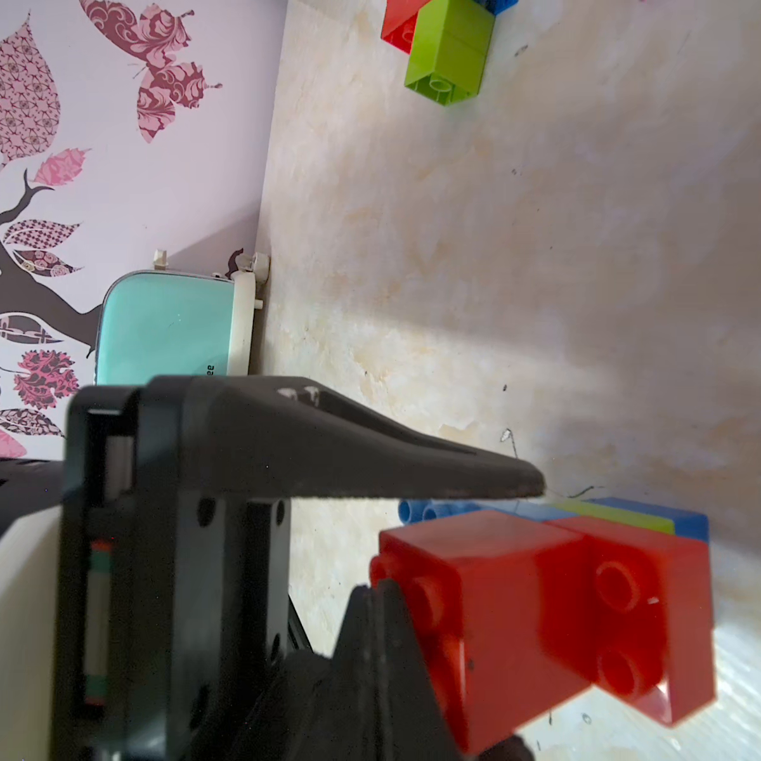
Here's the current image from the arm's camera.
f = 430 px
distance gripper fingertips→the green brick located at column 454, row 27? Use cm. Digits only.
25.7
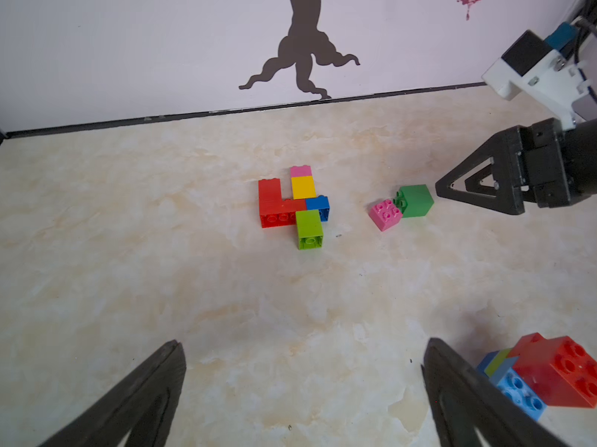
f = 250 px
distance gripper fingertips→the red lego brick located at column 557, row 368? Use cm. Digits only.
22.3
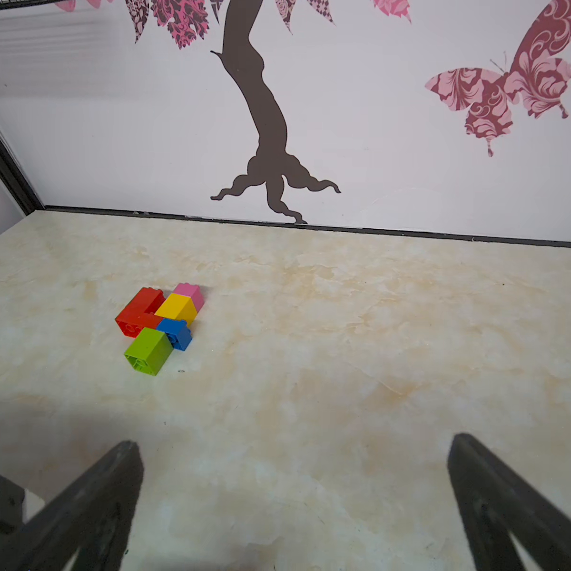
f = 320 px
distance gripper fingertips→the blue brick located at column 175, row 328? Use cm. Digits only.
33.4
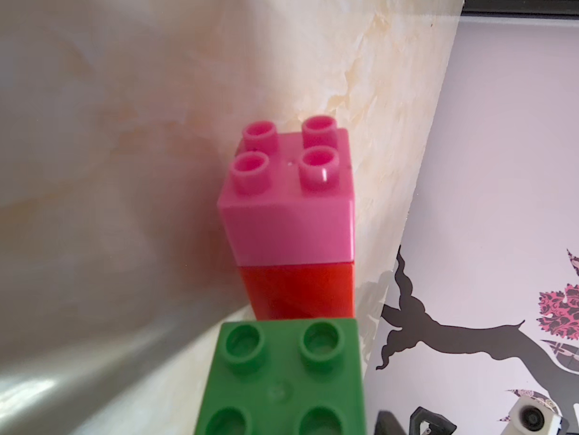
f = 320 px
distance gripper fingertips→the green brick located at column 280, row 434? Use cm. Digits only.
3.8
